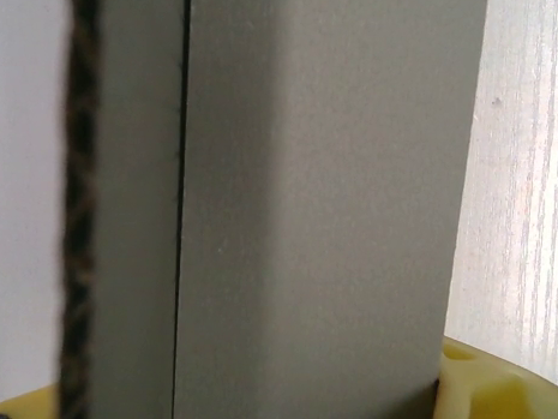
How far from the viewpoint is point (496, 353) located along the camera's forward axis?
17.2cm

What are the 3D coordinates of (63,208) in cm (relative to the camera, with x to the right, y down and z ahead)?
(-8.1, -0.1, 17.8)

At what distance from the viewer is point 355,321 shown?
0.223 ft

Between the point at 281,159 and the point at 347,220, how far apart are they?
13 mm

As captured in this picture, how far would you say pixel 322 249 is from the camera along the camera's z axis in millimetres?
65

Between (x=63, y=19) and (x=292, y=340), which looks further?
(x=63, y=19)

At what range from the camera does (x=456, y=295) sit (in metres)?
0.170

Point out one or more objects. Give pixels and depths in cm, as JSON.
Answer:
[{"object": "box", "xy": [315, 179], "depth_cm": 6.2}]

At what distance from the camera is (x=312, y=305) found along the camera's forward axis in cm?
6.6

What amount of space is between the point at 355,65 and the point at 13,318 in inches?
7.16

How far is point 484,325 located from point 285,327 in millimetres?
131

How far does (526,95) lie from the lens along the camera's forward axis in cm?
15.7

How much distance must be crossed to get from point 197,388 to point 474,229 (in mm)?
128

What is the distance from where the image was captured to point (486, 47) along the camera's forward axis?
0.156m

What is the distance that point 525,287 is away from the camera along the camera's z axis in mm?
167

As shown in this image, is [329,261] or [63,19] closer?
[329,261]

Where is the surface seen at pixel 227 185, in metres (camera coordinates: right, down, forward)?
(-0.007, -0.003, 0.061)

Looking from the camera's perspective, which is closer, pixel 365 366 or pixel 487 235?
pixel 365 366
